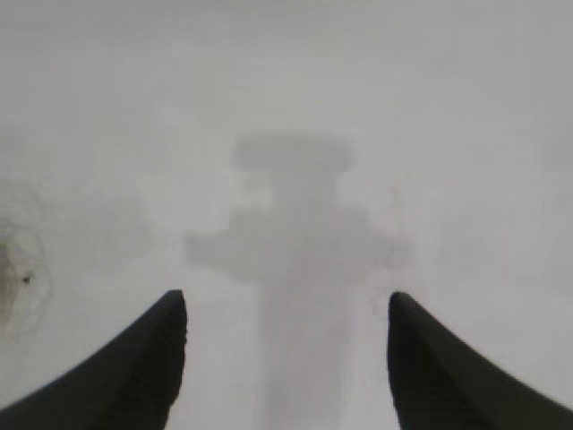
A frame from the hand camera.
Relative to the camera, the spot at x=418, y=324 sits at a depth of 10.1 cm.
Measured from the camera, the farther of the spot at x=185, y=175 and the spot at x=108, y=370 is the spot at x=185, y=175.
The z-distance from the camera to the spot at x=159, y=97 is 34.8 cm.
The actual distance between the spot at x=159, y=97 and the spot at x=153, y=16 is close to 6.0 cm.
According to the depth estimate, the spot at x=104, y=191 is 35.2 cm from the camera.
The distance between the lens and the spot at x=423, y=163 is 35.7 cm.
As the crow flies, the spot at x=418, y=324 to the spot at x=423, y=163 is 27.2 cm.
